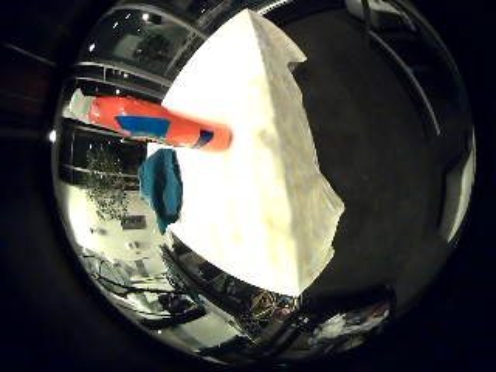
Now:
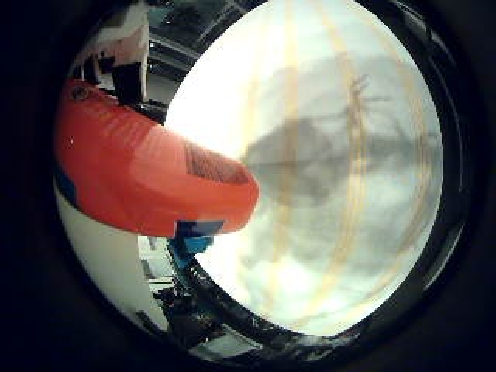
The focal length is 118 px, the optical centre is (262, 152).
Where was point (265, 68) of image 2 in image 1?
[198, 84]
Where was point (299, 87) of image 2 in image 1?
[209, 88]
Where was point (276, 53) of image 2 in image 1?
[203, 74]
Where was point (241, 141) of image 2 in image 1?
hidden
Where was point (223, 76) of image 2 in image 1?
[182, 95]
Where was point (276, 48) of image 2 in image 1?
[204, 72]
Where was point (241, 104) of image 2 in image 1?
[189, 106]
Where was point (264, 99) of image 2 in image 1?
[197, 99]
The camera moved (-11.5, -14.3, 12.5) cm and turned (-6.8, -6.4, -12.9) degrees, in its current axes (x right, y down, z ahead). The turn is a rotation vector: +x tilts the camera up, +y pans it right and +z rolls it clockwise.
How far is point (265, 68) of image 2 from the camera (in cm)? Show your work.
Same point in image 1: (198, 84)
Lens distortion: too large to triangulate
Estimated depth ≈ 17.3 cm
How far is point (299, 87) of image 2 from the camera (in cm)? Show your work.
Same point in image 1: (209, 88)
Lens distortion: too large to triangulate
Estimated depth ≈ 13.5 cm
